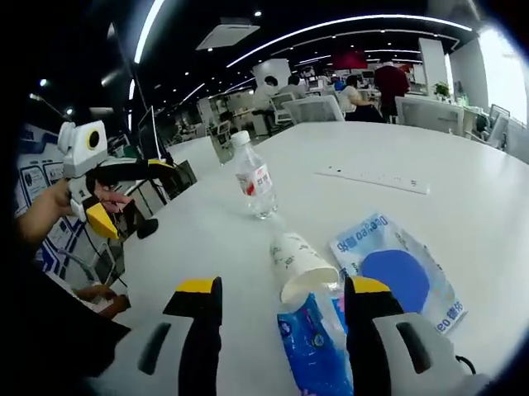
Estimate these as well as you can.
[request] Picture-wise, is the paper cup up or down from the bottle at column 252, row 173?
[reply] down
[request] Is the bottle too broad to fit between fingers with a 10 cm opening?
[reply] no
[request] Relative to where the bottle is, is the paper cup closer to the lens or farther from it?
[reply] closer
